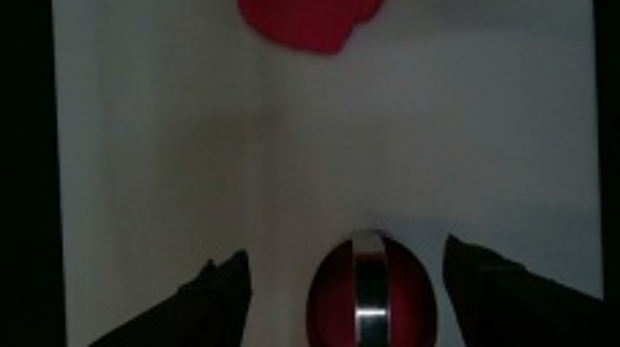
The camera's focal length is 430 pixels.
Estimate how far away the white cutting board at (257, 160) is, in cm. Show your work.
True size ≈ 24.6 cm
Edges: (63, 166), (595, 150)
Size in pixels = √((595 - 63)² + (166 - 150)²) = 532 px
Depth = focal length × true size / size in pixels = 430 × 24.6 / 532 = 19.9 cm
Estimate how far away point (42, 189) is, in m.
0.206
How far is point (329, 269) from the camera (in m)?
0.184
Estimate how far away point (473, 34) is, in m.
0.189
